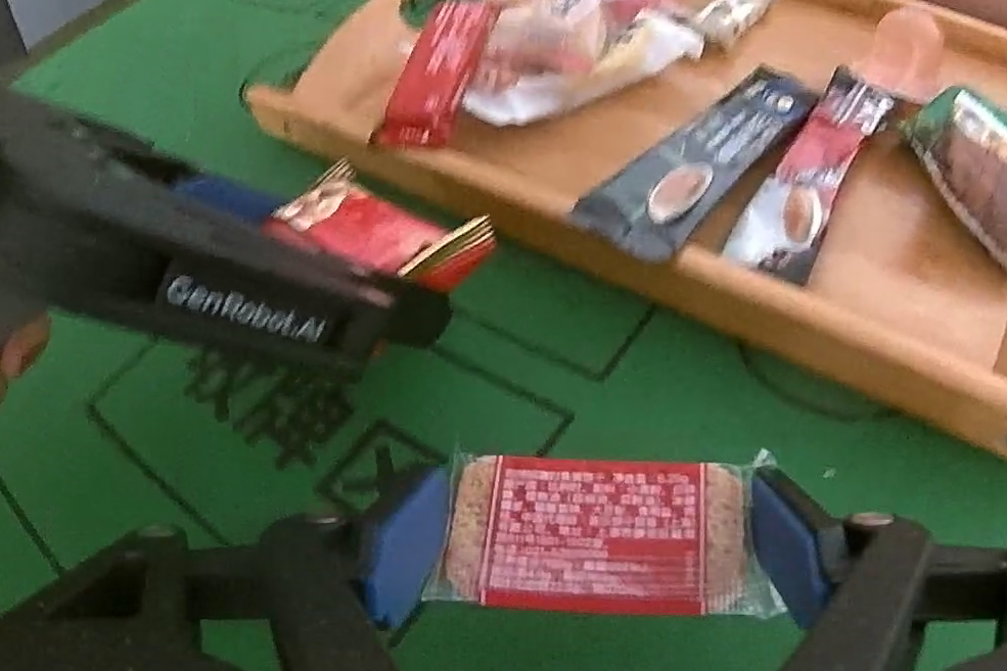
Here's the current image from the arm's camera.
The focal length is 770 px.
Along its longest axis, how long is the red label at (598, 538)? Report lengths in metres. Roughly 0.040 metres.
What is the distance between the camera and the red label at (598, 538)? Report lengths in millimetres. The camera is 133 millimetres from the red label at (598, 538).
